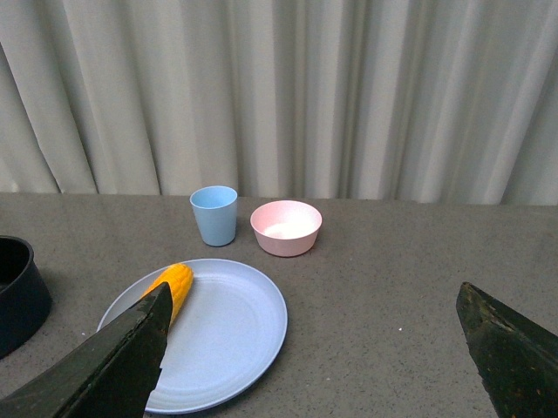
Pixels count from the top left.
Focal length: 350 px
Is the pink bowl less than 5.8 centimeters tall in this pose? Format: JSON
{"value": true}
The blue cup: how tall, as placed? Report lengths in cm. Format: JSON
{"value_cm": 8.2}
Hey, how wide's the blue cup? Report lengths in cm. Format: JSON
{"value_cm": 6.5}
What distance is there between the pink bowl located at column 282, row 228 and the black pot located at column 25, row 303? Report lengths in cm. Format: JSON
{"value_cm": 38.8}
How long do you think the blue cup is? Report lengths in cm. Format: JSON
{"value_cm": 10.5}
